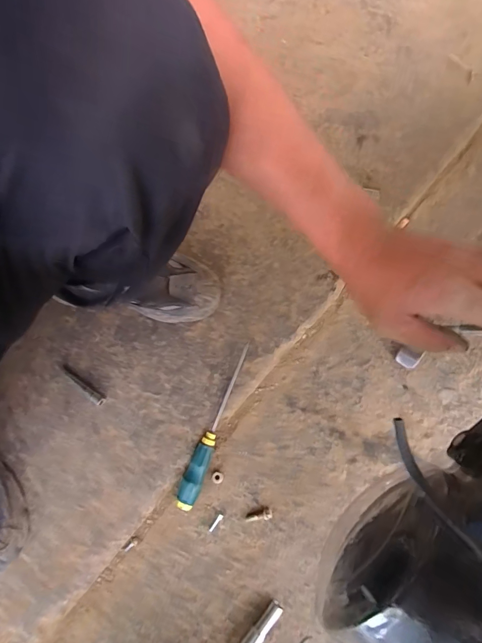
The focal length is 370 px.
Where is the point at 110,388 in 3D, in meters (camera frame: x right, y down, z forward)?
(-0.202, 0.104, 0.578)

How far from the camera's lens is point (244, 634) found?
0.47 m

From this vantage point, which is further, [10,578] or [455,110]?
[455,110]

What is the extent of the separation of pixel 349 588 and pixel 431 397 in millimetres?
394

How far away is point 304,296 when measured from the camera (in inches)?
23.82

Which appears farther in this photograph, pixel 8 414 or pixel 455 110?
pixel 455 110

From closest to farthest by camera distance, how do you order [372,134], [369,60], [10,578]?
1. [10,578]
2. [372,134]
3. [369,60]

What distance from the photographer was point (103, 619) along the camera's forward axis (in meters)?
0.51

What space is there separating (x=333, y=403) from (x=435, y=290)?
0.34 metres

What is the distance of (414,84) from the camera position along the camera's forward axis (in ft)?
2.39

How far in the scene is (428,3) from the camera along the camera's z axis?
80.1 centimetres

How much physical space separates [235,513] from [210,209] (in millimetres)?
498

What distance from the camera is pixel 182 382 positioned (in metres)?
0.57

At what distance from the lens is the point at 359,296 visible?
1.029 ft

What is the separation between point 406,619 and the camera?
216mm

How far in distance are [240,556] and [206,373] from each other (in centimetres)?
25.8

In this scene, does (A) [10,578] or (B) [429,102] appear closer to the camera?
(A) [10,578]

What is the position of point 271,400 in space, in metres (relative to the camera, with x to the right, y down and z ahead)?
(0.047, 0.123, 0.582)

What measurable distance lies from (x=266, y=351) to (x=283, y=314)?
0.07 metres

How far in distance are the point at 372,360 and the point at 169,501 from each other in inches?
14.72

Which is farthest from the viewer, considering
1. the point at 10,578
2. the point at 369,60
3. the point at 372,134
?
the point at 369,60

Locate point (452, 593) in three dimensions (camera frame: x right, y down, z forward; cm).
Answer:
(12.5, 16.1, 22.0)

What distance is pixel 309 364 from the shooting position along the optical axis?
0.59 meters
